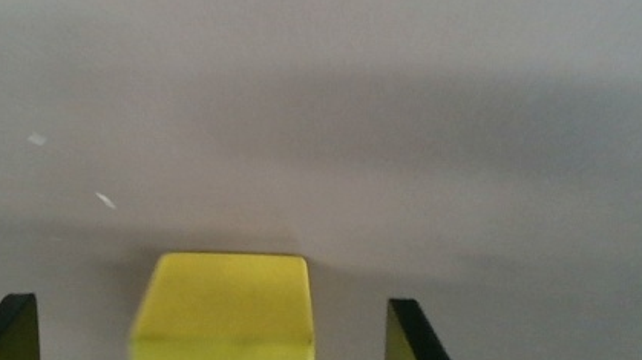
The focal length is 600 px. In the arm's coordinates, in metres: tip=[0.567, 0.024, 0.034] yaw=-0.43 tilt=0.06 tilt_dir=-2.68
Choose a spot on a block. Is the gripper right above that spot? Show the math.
Block: at (222, 356)
Spot straight below the gripper: (217, 313)
Error right in the image ≈ 0.003 m
Error up in the image ≈ -0.003 m
Image right, in the arm's axes = (cos(yaw), sin(yaw)) = (cos(-0.43), sin(-0.43)) = (0.909, -0.417)
Image up, in the arm's axes = (-sin(yaw), cos(yaw)) = (0.417, 0.909)
Move = error right × image right + error up × image up = 0.003 × (0.909, -0.417) + (-0.003) × (0.417, 0.909) = (0.001, -0.004) m
Goal = tip + move = (0.567, 0.024) + (0.001, -0.004) = (0.568, 0.020) m
Length of the move = √(0.001² + (-0.004)²) = 0.004 m
Lined up (within 0.02 m)? 0.004 < 0.02, so yes
